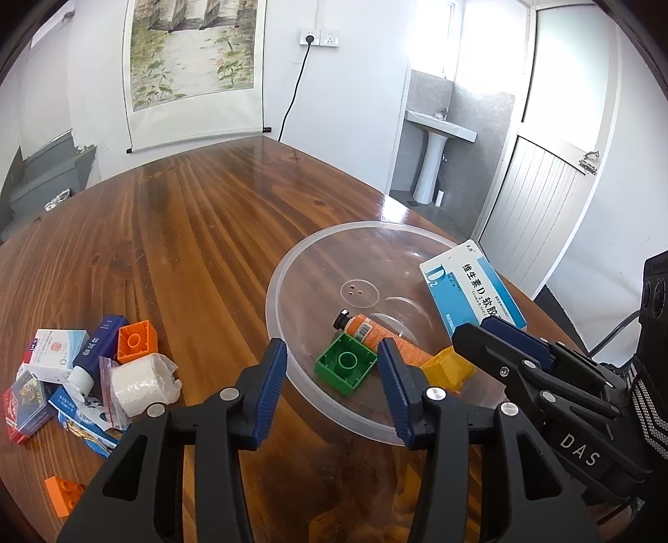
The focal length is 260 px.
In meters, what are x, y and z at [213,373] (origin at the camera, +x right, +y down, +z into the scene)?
(-0.086, 0.070, 0.169)

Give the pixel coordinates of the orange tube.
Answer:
[375, 334]

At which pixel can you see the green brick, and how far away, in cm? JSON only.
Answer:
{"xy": [344, 367], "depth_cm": 16.0}

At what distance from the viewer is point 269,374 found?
0.294ft

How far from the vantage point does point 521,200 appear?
3.518 ft

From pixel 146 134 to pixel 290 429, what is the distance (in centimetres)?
139.5

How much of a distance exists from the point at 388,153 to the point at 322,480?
1321 millimetres

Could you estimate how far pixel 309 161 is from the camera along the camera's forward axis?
50.4 centimetres

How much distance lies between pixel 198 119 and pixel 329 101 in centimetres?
60.5

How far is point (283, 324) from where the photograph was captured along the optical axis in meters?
0.174

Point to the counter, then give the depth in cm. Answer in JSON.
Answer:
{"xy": [174, 233], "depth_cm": 28.6}

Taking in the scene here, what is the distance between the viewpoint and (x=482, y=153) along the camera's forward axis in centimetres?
144.7

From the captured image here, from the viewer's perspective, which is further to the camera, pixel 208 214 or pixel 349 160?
pixel 349 160

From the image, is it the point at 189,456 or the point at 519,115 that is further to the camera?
the point at 519,115

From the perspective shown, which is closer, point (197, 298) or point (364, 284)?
point (197, 298)

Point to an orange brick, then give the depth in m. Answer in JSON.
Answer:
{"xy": [137, 342], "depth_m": 0.159}

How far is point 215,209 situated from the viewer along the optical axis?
334 mm

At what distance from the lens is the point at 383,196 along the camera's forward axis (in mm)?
398

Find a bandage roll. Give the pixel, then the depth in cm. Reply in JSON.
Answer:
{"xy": [139, 384], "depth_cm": 12.1}

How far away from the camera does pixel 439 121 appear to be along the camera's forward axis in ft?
5.038

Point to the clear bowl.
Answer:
[287, 267]

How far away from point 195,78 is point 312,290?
47.16 inches

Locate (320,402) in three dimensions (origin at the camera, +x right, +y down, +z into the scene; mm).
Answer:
(-5, 69, 134)
